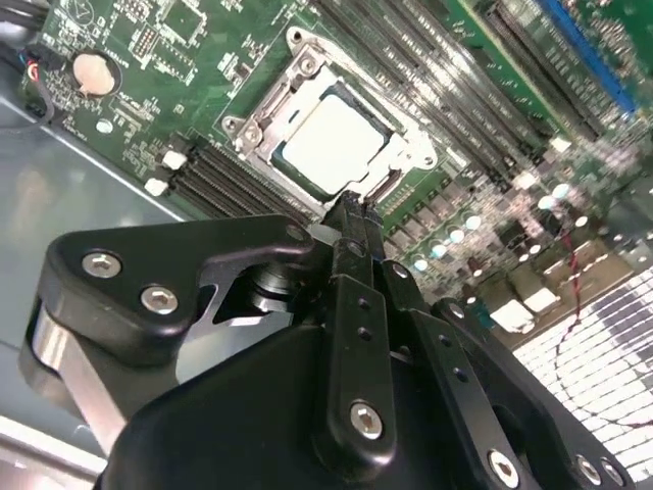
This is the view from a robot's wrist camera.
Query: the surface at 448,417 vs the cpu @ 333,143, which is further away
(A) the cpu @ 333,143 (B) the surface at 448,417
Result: (A)
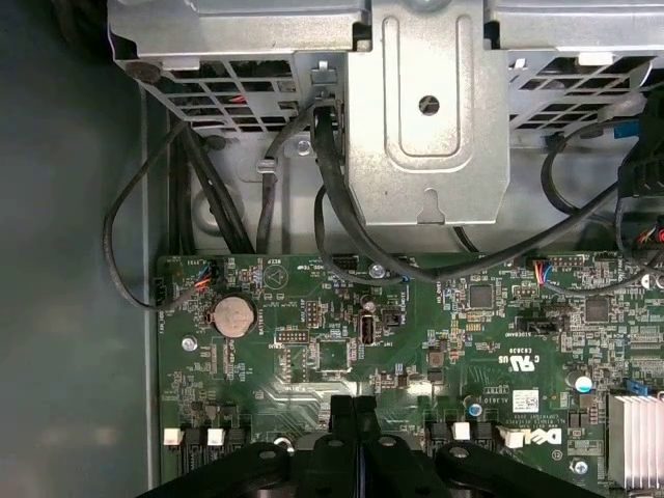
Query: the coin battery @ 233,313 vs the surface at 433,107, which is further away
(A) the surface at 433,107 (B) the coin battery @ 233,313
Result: (B)
